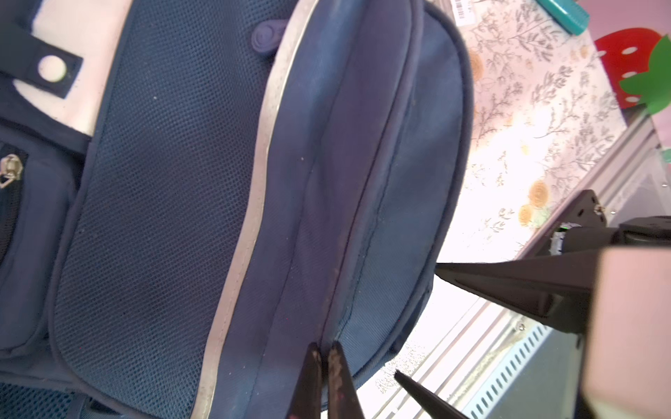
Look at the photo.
[request] Is the surface at (510, 161) set back farther from the camera than the surface at (279, 347)? Answer yes or no.
[reply] Yes.
[request] If I'm looking through this camera, how far away is the surface at (99, 239) in inches? Roughly is fine. Number only.
[reply] 5
[request] Quick check: how far is the surface at (184, 173) from the surface at (491, 190) in inches? Roughly is fine. Number only.
[reply] 14
[request] Report the depth value at the surface at (431, 278). Give it in inches. Roughly is fine. Number only.
[reply] 5
[request] How far from the camera would you say the surface at (184, 173) is in inches? Roughly is fine. Number only.
[reply] 5
